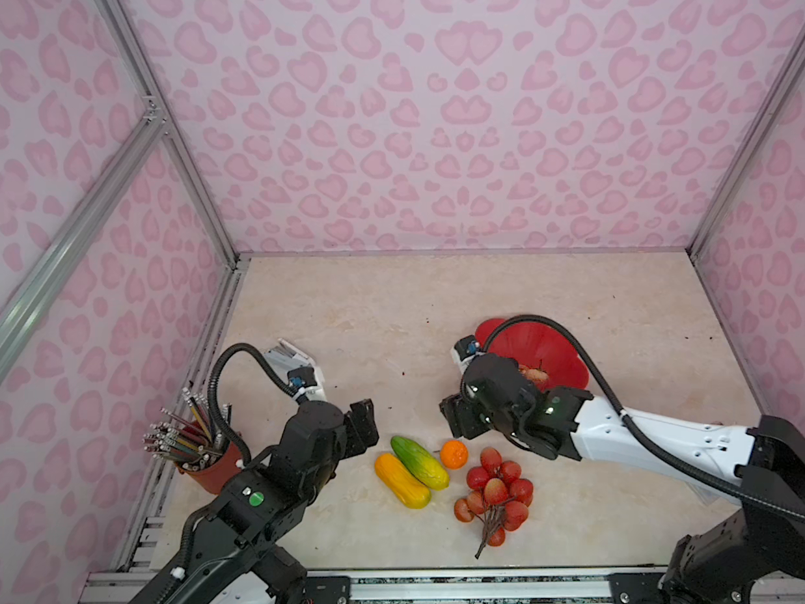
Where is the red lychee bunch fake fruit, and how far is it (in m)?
(498, 496), 0.766 m
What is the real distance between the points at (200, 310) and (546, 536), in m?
0.89
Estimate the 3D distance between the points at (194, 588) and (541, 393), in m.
0.44
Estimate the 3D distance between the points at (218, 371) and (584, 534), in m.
0.64
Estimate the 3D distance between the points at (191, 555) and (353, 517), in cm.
38.1
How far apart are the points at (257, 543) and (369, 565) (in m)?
0.33
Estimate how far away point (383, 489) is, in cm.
86.3
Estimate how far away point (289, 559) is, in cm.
67.9
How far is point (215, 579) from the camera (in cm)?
48.8
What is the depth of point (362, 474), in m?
0.88
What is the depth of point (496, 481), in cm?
78.5
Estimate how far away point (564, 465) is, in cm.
89.2
